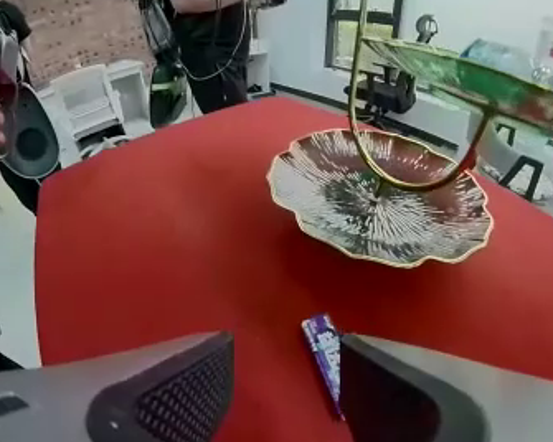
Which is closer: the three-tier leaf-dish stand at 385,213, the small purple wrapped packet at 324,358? the small purple wrapped packet
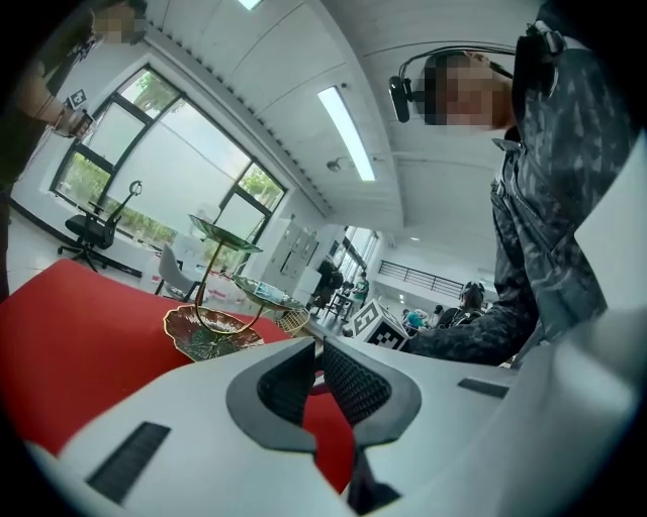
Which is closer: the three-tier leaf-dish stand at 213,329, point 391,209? the three-tier leaf-dish stand at 213,329
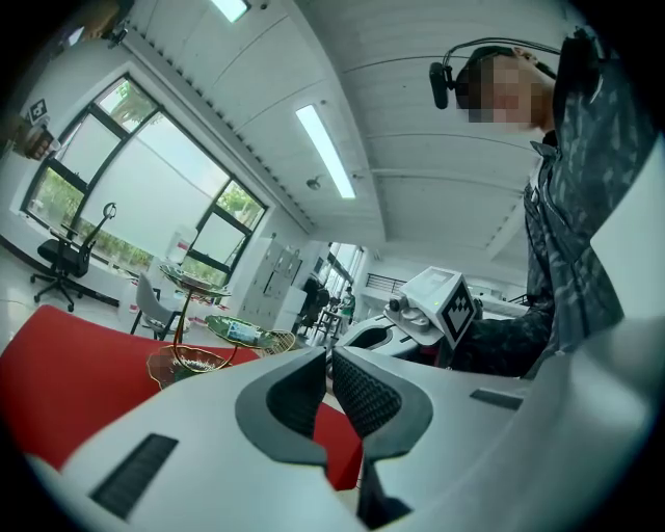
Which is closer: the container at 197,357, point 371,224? the container at 197,357
